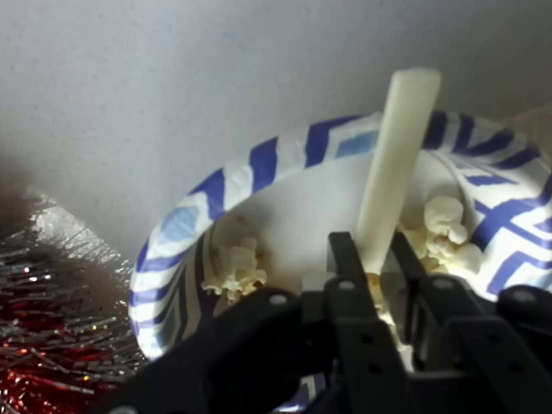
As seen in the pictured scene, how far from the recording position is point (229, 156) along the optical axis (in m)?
0.154

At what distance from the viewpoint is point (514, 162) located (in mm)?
128

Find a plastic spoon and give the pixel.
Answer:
(399, 155)

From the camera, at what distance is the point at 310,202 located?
0.569ft

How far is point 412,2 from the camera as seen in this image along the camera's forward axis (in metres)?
0.129

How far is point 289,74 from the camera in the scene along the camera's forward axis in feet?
0.455

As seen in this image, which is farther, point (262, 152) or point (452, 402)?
point (262, 152)

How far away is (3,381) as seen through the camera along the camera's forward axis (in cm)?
16.8

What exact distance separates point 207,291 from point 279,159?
8.1 centimetres

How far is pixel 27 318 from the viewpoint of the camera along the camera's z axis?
170 millimetres

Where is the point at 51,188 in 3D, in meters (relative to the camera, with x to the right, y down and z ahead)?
(-0.070, -0.006, 0.153)

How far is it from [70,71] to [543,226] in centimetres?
14.2

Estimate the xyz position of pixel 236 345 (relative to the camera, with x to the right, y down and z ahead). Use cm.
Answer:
(-0.8, 2.9, 10.2)

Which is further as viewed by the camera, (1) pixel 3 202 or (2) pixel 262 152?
(1) pixel 3 202

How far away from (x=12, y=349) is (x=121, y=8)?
0.393 ft

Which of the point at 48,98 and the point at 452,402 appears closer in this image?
the point at 452,402

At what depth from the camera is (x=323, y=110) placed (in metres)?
0.148

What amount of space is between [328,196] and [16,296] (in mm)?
112
